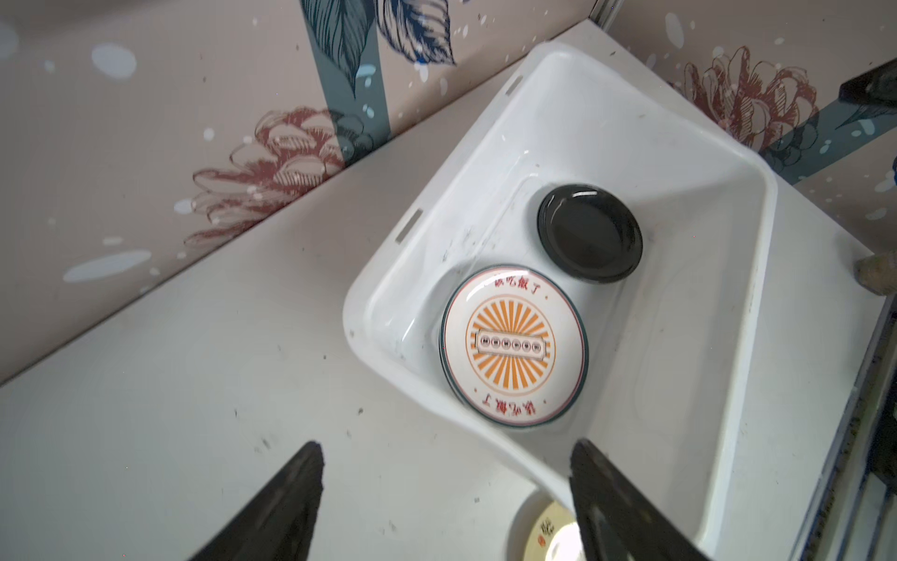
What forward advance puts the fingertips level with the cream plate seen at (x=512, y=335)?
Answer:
25.1 centimeters
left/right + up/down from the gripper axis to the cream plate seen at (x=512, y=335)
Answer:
8.4 centimeters to the right and 14.9 centimeters down
